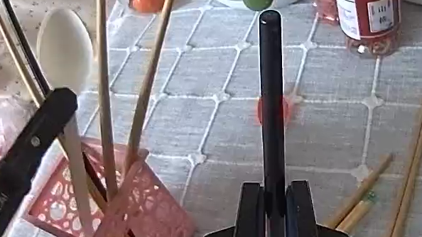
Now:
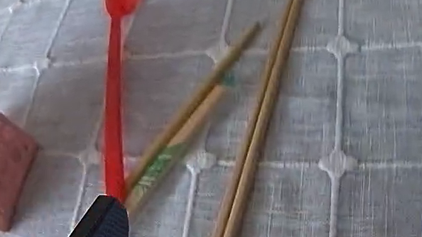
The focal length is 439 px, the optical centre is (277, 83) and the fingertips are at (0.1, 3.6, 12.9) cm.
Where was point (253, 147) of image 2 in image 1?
out of view
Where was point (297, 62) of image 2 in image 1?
out of view
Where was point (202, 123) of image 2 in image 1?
[350, 229]
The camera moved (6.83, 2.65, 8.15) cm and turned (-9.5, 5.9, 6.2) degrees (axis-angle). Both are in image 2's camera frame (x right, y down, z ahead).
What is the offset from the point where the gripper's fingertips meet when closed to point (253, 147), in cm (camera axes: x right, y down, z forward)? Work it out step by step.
Match in image 1: out of view, so can't triangulate
Depth ≈ 21.6 cm
Right of the camera = (x - centre x) · depth / focal length = (253 - 277) · 21.6 / 439 = -1.2 cm
Down from the camera = (y - centre y) · depth / focal length = (147 - 83) · 21.6 / 439 = 3.1 cm
From the fingertips = (right, down, depth) - fingertips = (-1.2, 3.1, 21.6) - (0.1, 3.6, 12.9) = (-1.3, -0.5, 8.7) cm
Is that point where the fingertips would close? no
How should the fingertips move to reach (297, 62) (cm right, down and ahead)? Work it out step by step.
Match in image 1: out of view, so can't triangulate
Depth ≈ 24.1 cm
Right of the camera = (x - centre x) · depth / focal length = (297 - 277) · 24.1 / 439 = 1.1 cm
Down from the camera = (y - centre y) · depth / focal length = (62 - 83) · 24.1 / 439 = -1.2 cm
From the fingertips = (right, down, depth) - fingertips = (1.1, -1.2, 24.1) - (0.1, 3.6, 12.9) = (1.0, -4.8, 11.2) cm
Is that point where the fingertips would close? no
